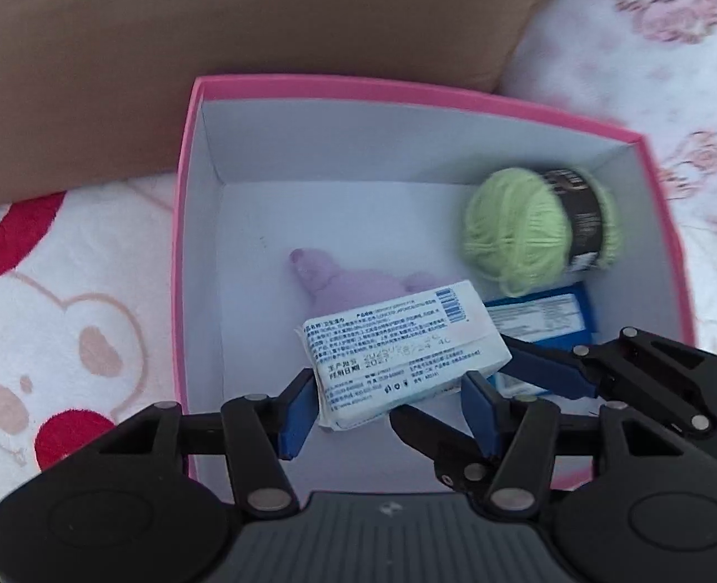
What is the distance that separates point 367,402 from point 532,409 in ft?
0.198

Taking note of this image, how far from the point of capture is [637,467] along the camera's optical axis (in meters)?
0.059

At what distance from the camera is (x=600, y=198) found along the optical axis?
0.243 metres

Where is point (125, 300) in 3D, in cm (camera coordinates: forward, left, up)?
(23.4, 14.8, -0.6)

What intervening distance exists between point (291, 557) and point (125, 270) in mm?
239

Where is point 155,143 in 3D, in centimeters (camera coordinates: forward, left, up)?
(21.2, 12.1, 8.5)

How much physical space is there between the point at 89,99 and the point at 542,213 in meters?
0.260

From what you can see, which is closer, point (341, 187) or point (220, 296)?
point (220, 296)

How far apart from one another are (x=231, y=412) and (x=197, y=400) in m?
0.073

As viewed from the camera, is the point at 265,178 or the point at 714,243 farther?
the point at 714,243

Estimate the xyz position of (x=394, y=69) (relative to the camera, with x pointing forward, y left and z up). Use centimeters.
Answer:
(18.9, -1.7, 11.2)

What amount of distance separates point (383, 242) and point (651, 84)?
0.218 metres

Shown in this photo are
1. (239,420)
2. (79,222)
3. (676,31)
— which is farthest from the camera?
(79,222)

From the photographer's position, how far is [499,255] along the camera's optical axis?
0.238m

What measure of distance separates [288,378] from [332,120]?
0.493 ft

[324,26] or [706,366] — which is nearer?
[706,366]

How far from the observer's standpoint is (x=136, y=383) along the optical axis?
22.6 centimetres

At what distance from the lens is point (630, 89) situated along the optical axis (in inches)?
8.14

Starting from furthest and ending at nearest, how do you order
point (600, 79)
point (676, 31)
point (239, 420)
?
1. point (600, 79)
2. point (676, 31)
3. point (239, 420)

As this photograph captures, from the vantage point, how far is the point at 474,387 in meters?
0.124

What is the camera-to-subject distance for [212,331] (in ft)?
0.700

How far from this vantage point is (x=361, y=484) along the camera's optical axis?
24.0 centimetres

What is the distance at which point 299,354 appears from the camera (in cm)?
25.1
